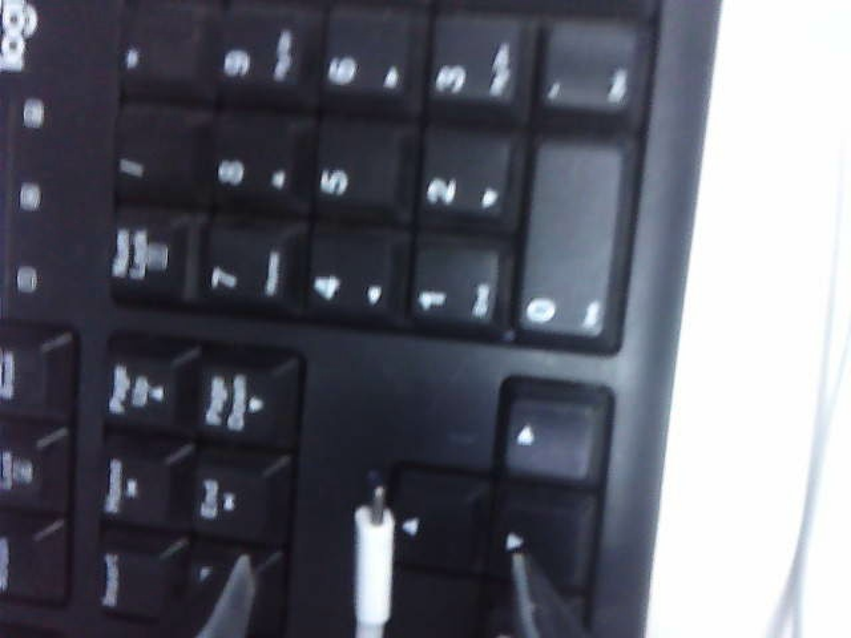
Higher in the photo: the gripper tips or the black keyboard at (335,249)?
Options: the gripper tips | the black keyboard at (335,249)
the black keyboard at (335,249)

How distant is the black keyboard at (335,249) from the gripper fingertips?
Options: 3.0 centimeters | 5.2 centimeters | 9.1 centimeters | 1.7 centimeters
5.2 centimeters

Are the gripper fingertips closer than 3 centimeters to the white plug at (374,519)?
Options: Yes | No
Yes

